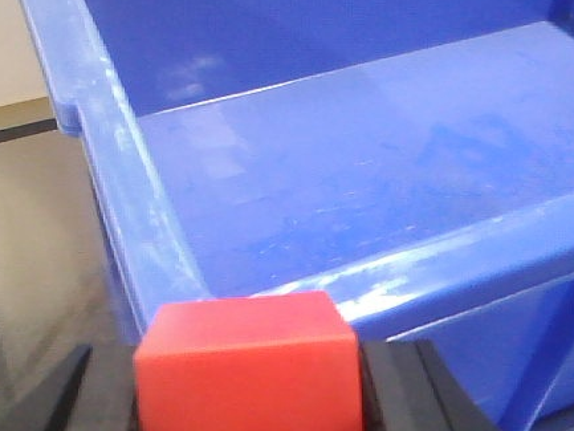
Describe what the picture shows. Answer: A red block sits between dark gripper fingers at the bottom of the view, in front of a large, shiny blue plastic container.
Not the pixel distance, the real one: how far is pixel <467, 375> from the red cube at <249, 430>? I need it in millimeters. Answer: Measured in 3D, the distance from pixel <467, 375> to the red cube at <249, 430> is 161 millimetres.
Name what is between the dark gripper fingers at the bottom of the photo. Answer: A red block
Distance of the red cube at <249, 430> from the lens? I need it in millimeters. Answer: The camera sees the red cube at <249, 430> at a depth of 93 millimetres.
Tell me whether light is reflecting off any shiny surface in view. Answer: Yes, light is reflecting off a shiny surface.
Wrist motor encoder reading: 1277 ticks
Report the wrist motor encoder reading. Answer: The wrist motor encoder reads 1277 ticks.
